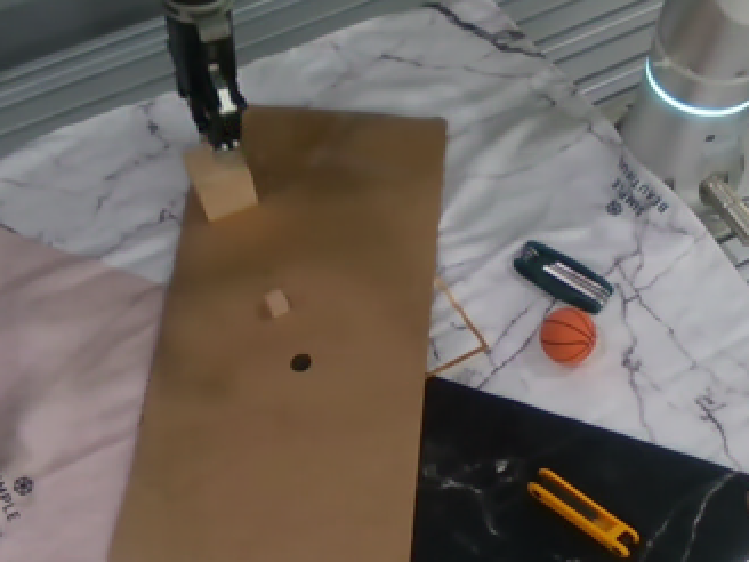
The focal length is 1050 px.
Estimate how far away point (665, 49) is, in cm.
105.0
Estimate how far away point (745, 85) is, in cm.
105.2
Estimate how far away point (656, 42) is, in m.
1.066
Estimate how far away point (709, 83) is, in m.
1.044
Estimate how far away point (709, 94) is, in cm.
105.7
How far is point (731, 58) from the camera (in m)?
1.012
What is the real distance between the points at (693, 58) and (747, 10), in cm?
8.0
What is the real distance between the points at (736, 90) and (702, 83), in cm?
3.7
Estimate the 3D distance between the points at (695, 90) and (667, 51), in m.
0.048
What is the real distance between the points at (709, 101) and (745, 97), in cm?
4.1
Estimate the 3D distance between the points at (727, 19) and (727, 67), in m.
0.062
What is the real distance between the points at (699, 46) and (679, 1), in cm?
4.7
